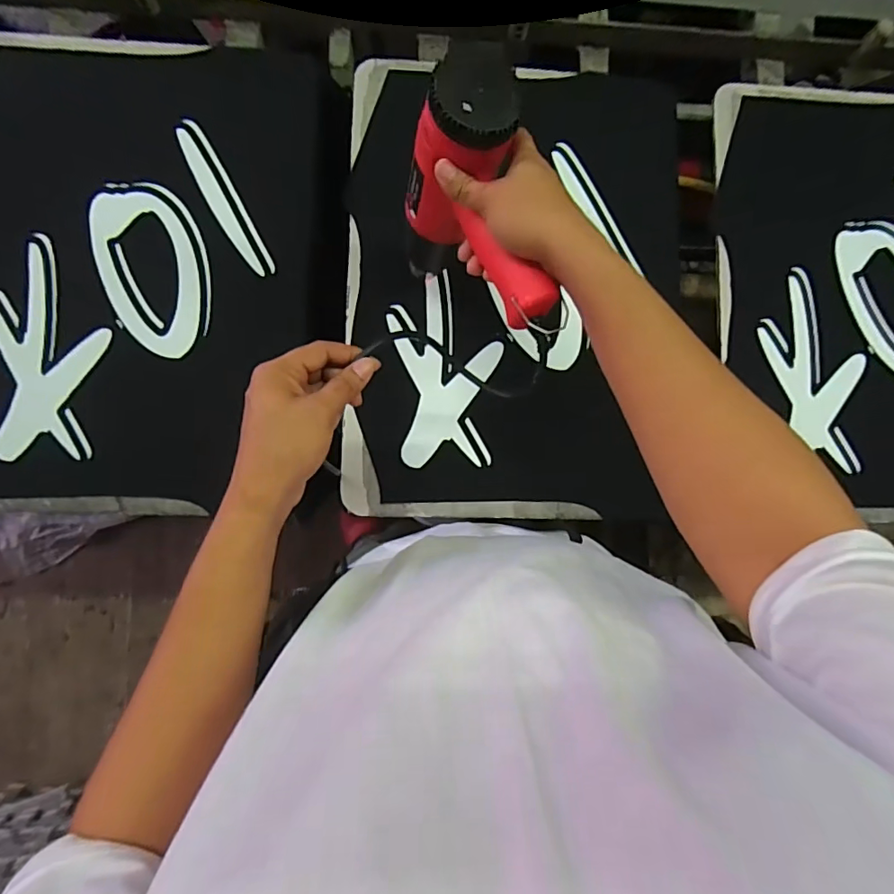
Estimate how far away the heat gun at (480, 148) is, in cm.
46.9
